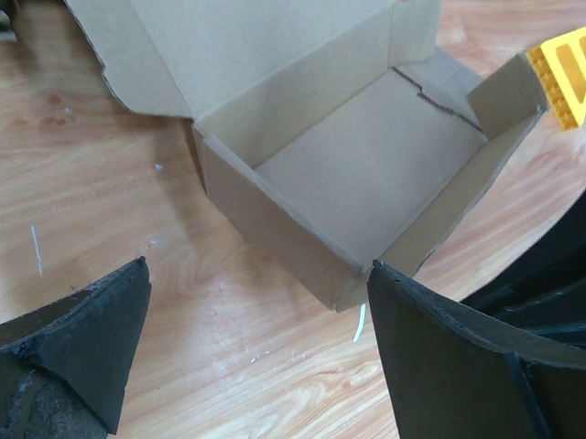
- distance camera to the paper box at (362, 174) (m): 0.25
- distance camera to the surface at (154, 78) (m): 0.17
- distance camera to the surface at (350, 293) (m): 0.18
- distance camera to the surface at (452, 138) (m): 0.28
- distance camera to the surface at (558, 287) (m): 0.16
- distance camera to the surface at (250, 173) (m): 0.18
